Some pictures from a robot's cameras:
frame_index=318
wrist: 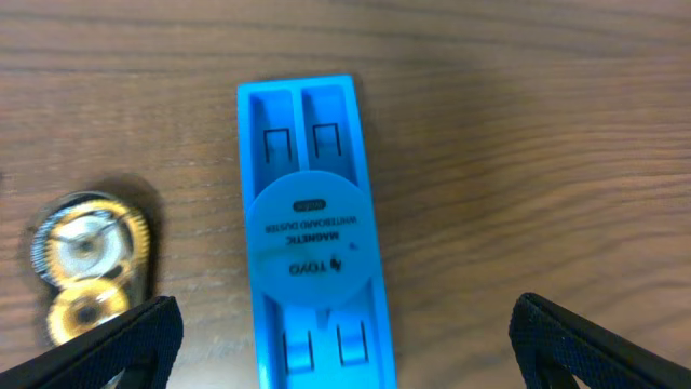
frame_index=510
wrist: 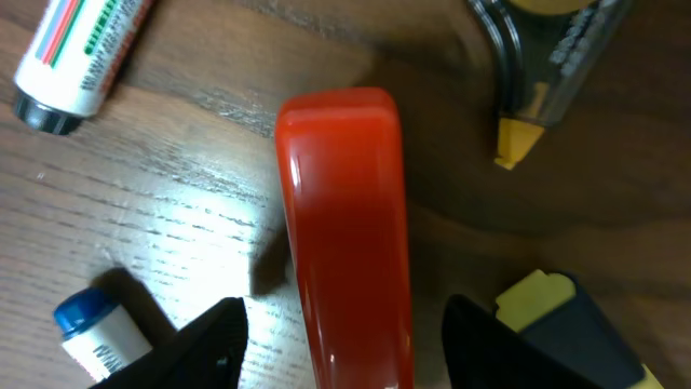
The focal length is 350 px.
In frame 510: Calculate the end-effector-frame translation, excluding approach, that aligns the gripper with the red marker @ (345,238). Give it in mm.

1 millimetre to the right and 38 millimetres up.

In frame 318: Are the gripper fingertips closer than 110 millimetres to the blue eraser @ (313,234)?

yes

